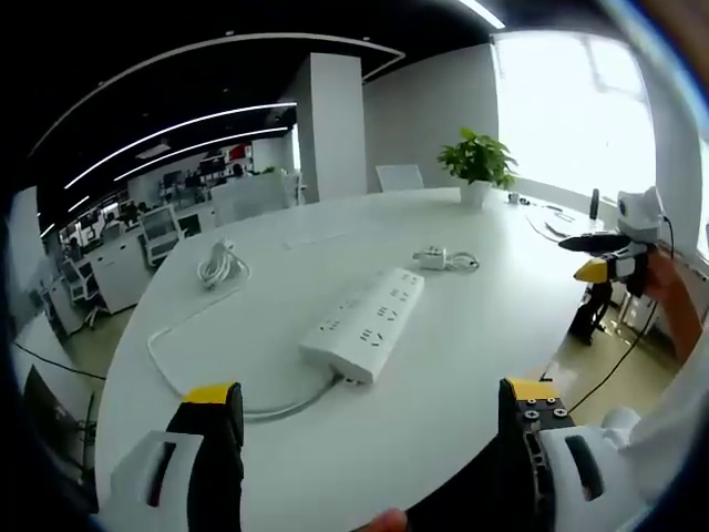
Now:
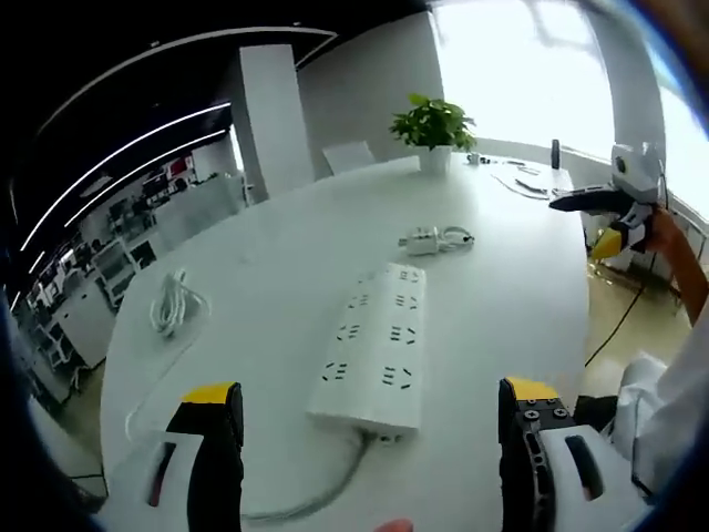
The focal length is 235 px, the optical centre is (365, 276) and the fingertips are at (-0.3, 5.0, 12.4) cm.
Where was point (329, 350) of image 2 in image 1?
[330, 313]
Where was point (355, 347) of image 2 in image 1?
[349, 313]
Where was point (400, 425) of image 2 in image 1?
[362, 366]
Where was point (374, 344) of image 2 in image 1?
[363, 314]
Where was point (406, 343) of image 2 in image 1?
[386, 319]
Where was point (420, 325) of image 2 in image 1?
[404, 312]
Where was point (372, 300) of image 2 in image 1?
[374, 288]
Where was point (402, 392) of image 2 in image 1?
[371, 347]
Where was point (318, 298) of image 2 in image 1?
[335, 283]
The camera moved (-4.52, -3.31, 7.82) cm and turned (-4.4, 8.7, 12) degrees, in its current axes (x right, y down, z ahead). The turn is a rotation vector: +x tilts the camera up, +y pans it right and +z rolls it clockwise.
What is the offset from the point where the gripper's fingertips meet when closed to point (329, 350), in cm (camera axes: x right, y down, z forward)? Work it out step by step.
In image 1: (330, 313)
Lens distortion: too large to triangulate
Depth ≈ 21.2 cm
Right of the camera ≈ -3.4 cm
Down from the camera ≈ 6.9 cm
Offset = (right, down, depth) − fingertips = (-3.4, 6.9, 21.2) − (-0.3, 5.0, 12.4) = (-3.1, 1.9, 8.8) cm
Between the fingers? no
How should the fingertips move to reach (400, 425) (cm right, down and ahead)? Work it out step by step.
In image 1: (362, 366)
Lens distortion: too large to triangulate
Depth ≈ 14.5 cm
Right of the camera ≈ 2.5 cm
Down from the camera ≈ 10.7 cm
Offset = (right, down, depth) − fingertips = (2.5, 10.7, 14.5) − (-0.3, 5.0, 12.4) = (2.8, 5.7, 2.1) cm
Between the fingers? no
